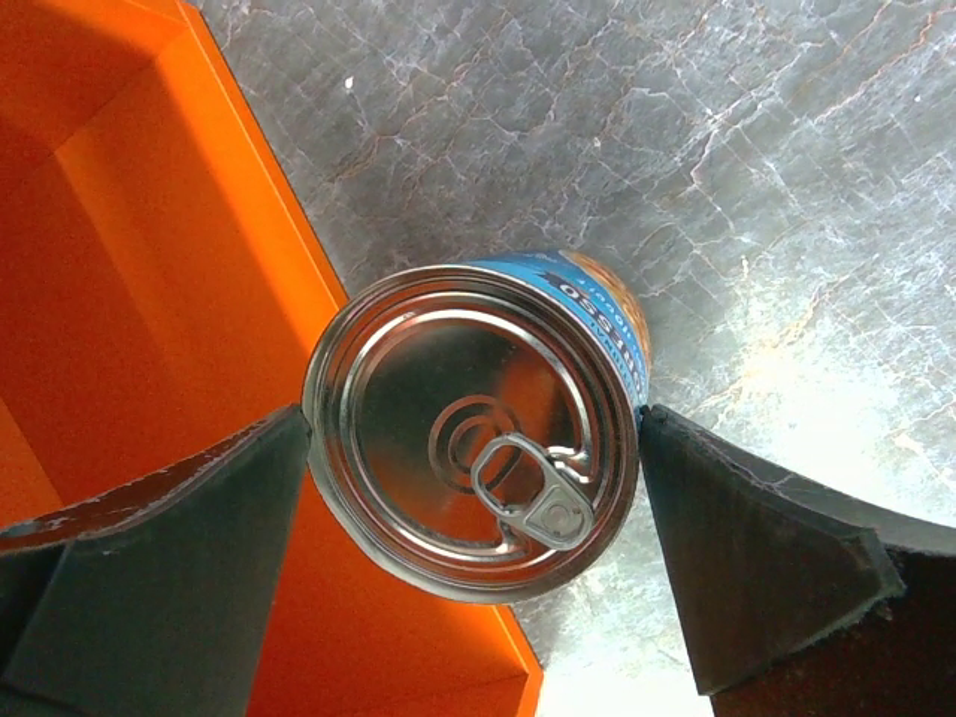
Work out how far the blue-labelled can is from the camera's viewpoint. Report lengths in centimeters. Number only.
13.5

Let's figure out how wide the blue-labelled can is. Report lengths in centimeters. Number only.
7.9

